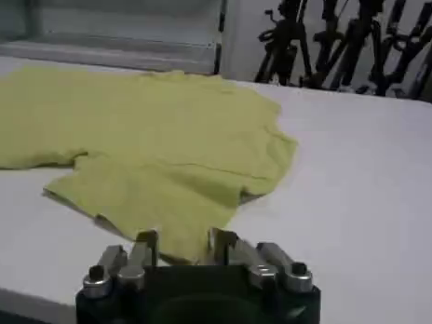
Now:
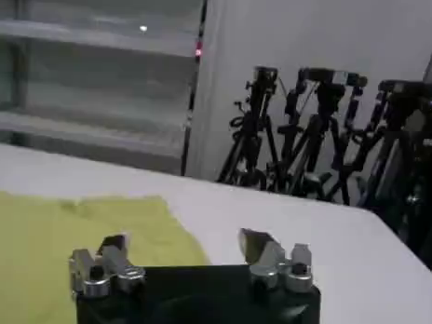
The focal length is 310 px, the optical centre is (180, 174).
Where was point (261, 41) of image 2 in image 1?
out of view
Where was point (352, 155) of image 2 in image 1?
[393, 64]
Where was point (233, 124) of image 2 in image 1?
[262, 38]
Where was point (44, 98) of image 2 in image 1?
[61, 24]
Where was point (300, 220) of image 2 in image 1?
[353, 109]
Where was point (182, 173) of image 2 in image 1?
hidden
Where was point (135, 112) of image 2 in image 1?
[157, 32]
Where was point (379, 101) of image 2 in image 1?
out of view
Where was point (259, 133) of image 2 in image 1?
[293, 42]
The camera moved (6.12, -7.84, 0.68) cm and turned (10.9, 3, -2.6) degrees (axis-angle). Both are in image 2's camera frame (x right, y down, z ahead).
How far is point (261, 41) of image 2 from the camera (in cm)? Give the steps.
Match in image 1: out of view, so can't triangulate
Depth by eye: about 149.6 cm
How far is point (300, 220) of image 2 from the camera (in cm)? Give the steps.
Match in image 1: (353, 109)
Lens distortion: small
Corrected for the turn = (353, 109) rotated by (-10.9, -3, 2.6) degrees = (331, 177)
Disparity in y = 177 - 220 = -43 px
Pixels from centre = 177 - 174 = 3 px
Depth = (focal length * move down - pixels from centre * move ahead) / disparity = (310 * (-7.84) - 3 * 0.68) / (-43) = (-2430.4 - 2.04) / (-43) = -2432.44 / (-43) = 56.6 cm
